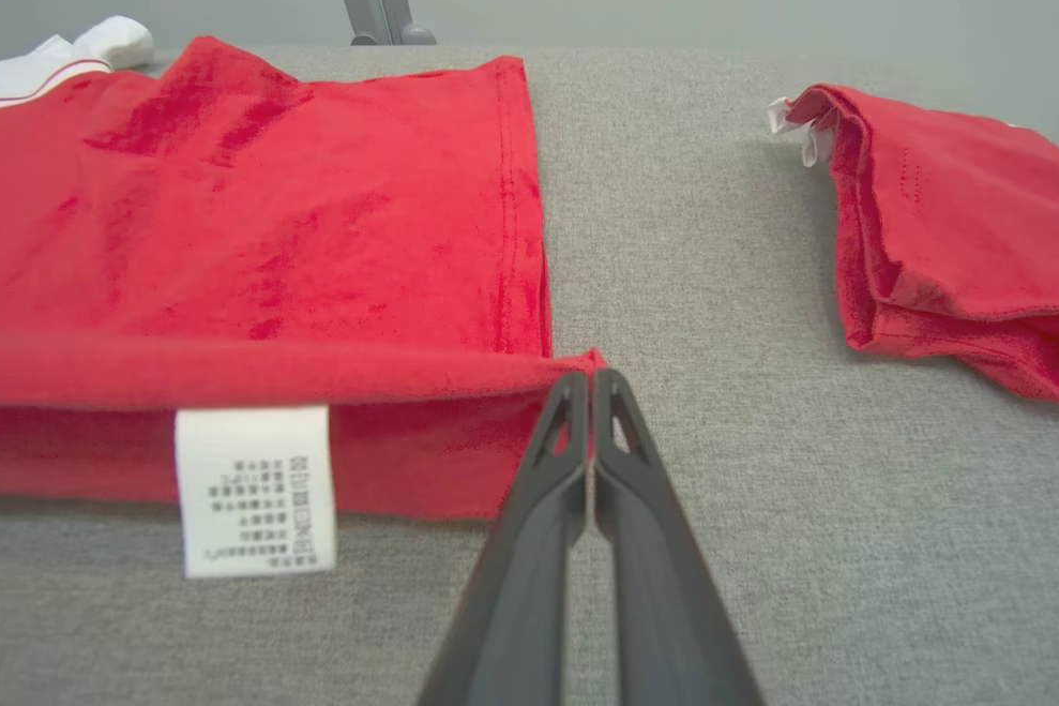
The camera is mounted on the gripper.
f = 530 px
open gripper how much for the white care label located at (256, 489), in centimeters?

Width-wise, the white care label located at (256, 489) comes in at 2.6 cm.

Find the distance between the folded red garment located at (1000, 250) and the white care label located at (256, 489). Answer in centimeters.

The distance of the folded red garment located at (1000, 250) from the white care label located at (256, 489) is about 23.7 cm.

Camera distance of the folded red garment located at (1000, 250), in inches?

In this image, the depth of the folded red garment located at (1000, 250) is roughly 7.2 in.

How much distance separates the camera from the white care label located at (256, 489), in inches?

Relative to the camera, the white care label located at (256, 489) sits at a depth of 3.7 in.

